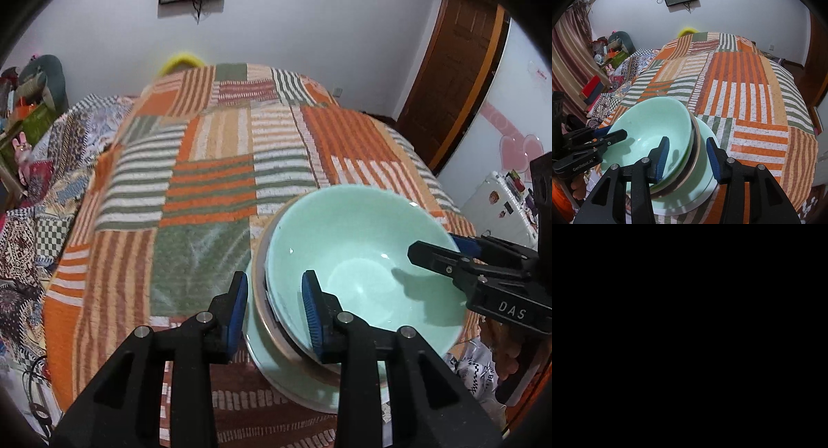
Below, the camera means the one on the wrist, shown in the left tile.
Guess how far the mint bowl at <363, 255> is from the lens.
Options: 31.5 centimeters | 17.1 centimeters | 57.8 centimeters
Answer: 17.1 centimeters
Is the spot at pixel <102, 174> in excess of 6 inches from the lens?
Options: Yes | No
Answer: Yes
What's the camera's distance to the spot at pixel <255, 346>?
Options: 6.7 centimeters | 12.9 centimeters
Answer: 12.9 centimeters
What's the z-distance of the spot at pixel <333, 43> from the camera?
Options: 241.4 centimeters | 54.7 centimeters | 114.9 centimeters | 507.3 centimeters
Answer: 114.9 centimeters
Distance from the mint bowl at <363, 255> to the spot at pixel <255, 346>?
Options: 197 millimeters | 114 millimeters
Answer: 114 millimeters
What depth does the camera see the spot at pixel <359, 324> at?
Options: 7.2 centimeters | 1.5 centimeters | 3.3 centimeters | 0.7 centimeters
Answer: 7.2 centimeters
